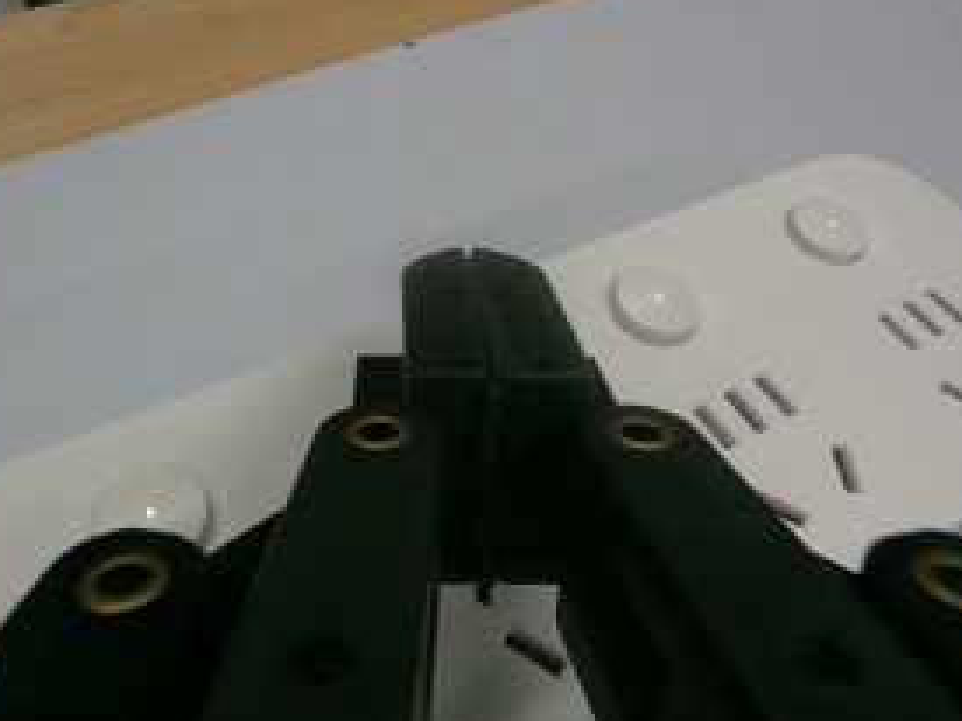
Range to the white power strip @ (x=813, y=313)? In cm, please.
Close to 13.0 centimeters.
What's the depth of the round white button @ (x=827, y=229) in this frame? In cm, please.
Depth: 14.0 centimeters.
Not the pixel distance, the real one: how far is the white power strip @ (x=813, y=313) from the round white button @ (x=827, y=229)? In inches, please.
0.8 inches
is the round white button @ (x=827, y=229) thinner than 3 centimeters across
Yes.
